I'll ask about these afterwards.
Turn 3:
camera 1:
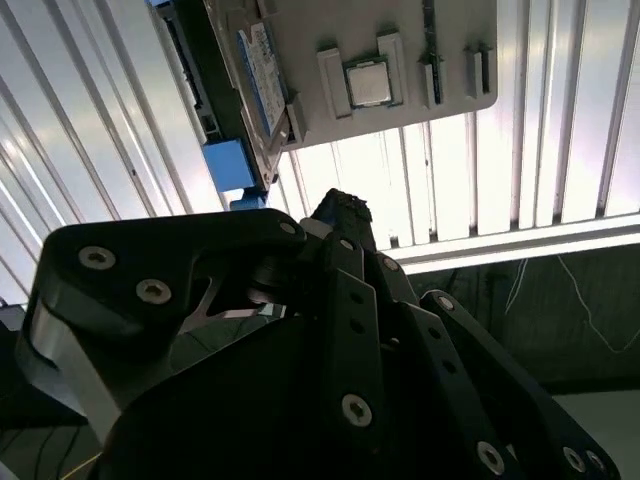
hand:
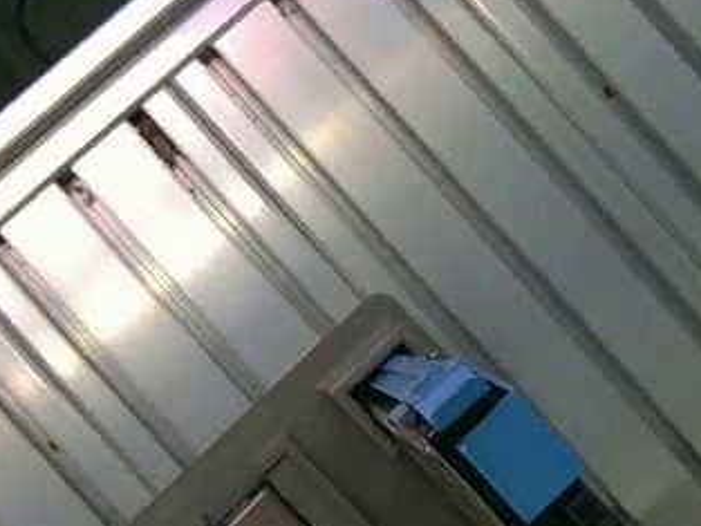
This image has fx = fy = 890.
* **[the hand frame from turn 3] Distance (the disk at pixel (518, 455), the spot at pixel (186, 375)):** 19 centimetres
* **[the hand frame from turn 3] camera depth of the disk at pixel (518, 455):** 22 centimetres
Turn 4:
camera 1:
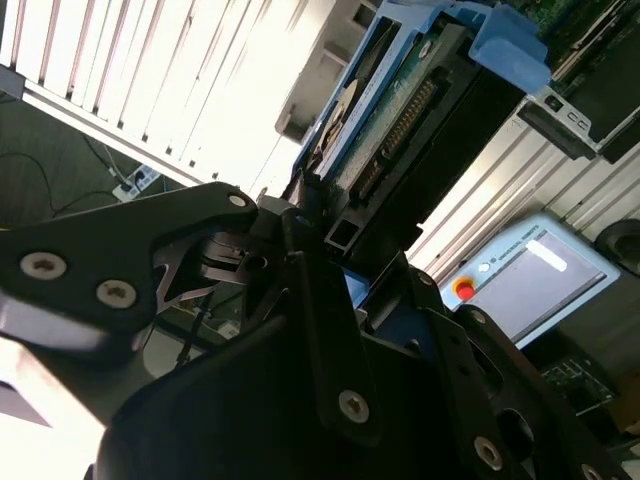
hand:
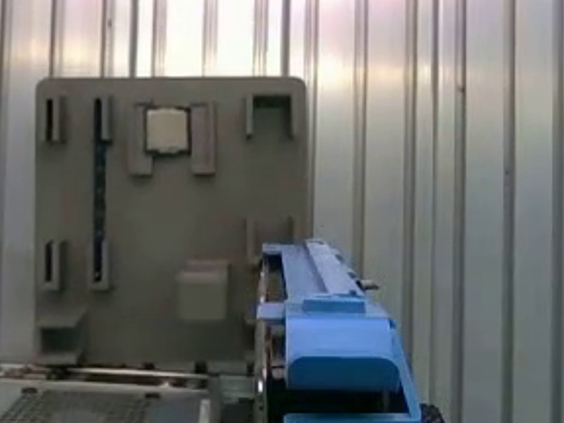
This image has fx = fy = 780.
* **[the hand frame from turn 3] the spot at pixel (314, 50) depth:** 39 centimetres
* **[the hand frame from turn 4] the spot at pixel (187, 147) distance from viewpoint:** 59 centimetres
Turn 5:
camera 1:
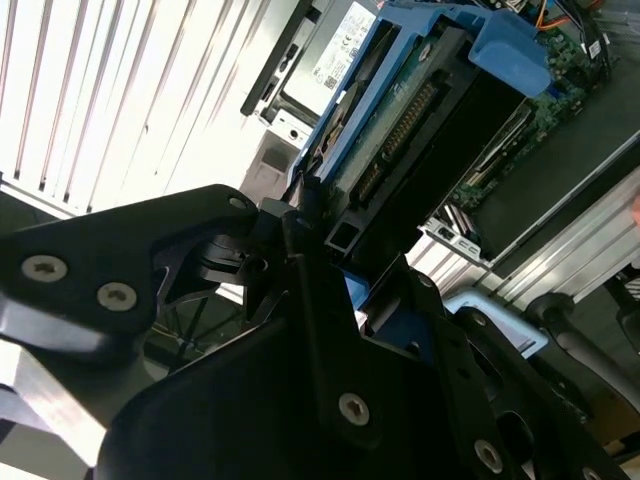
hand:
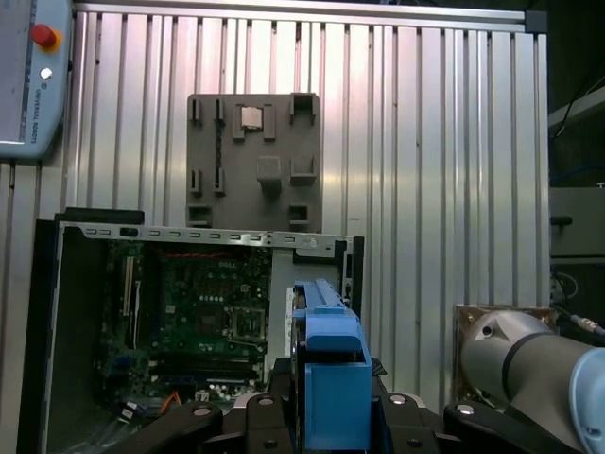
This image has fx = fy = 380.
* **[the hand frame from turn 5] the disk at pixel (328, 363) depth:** 12 centimetres
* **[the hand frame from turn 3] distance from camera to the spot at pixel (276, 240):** 38 centimetres
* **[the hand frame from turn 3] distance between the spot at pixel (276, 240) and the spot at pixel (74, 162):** 9 centimetres
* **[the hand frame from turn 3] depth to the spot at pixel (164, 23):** 38 centimetres
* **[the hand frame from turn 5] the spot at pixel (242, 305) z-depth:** 56 centimetres
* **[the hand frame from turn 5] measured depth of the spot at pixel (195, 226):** 55 centimetres
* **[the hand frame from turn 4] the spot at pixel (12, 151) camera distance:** 60 centimetres
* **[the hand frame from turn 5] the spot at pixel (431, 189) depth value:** 61 centimetres
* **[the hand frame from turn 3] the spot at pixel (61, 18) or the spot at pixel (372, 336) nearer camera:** the spot at pixel (372, 336)
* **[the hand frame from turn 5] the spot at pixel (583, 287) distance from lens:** 143 centimetres
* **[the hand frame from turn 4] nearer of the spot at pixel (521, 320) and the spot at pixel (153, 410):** the spot at pixel (153, 410)
